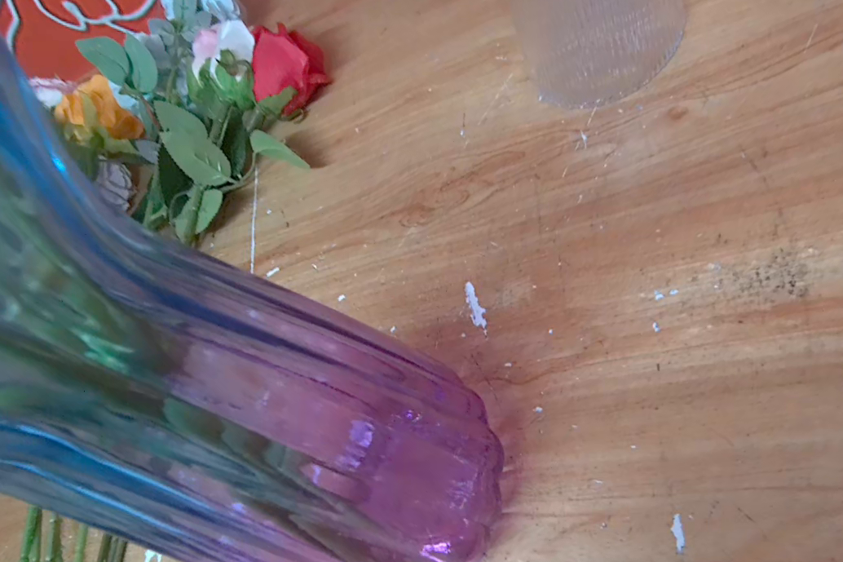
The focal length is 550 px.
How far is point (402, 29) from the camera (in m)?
0.405
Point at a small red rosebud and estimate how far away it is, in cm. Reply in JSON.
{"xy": [287, 62], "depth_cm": 38.6}
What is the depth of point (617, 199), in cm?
27.3
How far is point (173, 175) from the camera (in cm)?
41.8
